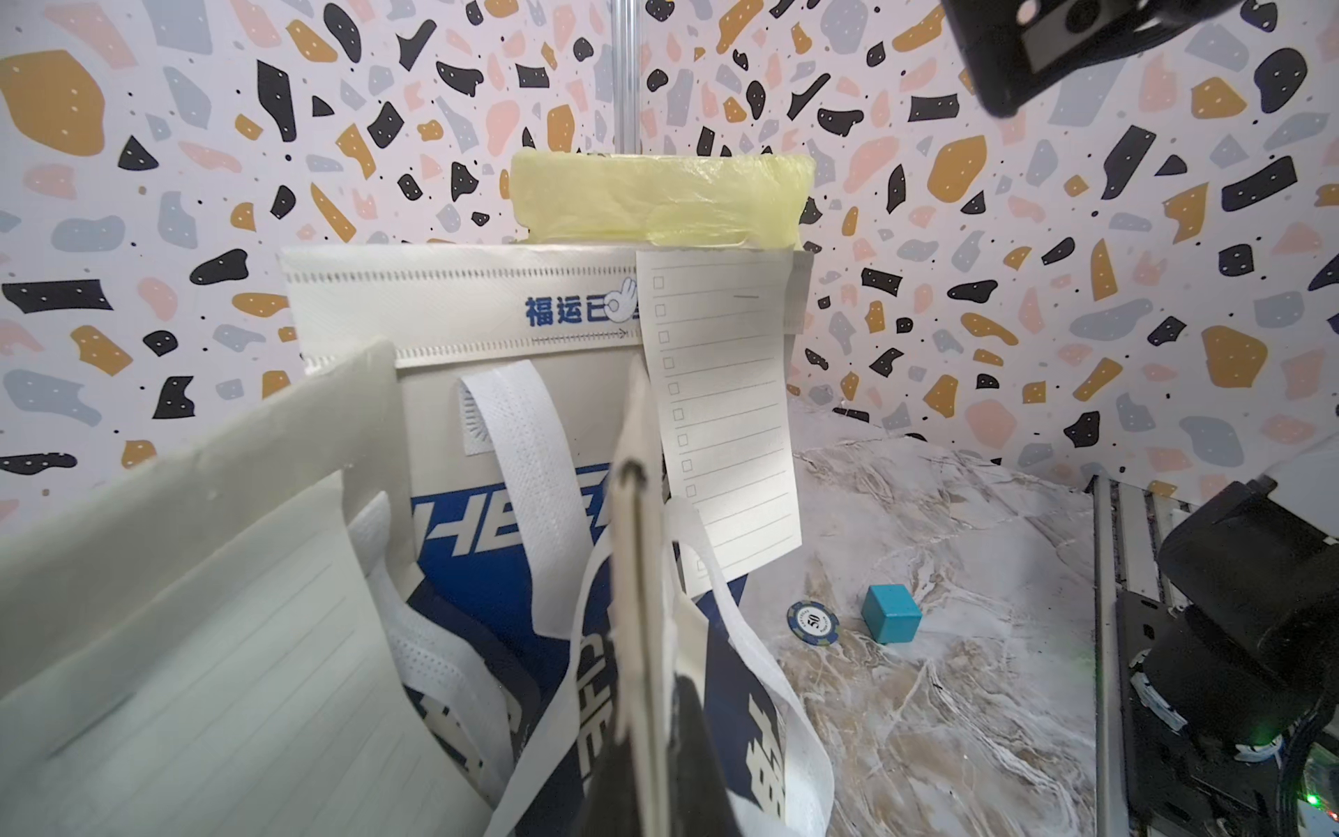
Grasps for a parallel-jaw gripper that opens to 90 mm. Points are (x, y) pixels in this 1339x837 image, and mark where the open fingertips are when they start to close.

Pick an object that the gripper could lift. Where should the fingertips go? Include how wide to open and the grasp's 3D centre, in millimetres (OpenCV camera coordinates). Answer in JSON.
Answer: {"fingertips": [[848, 593], [934, 649]], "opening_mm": 68, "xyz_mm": [179, 136, 370]}

